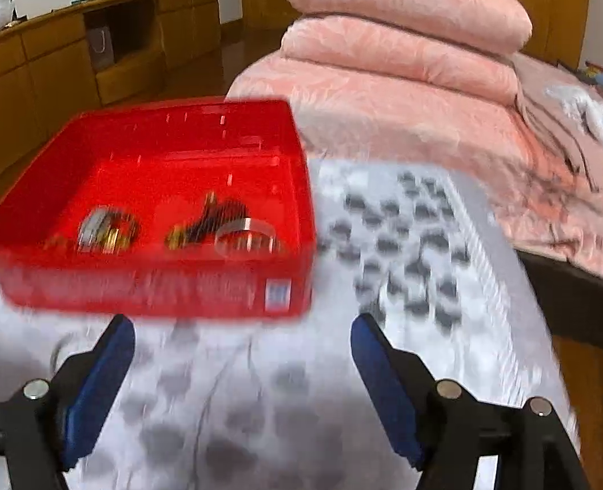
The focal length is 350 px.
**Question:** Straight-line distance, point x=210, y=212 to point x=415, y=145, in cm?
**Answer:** 49.6 centimeters.

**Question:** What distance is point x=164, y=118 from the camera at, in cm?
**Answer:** 34.2 centimeters.

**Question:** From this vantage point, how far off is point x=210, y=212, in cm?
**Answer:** 29.0 centimeters.

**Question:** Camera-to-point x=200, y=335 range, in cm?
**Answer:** 21.9 centimeters.

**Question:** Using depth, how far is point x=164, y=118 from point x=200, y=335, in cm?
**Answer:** 24.7 centimeters.

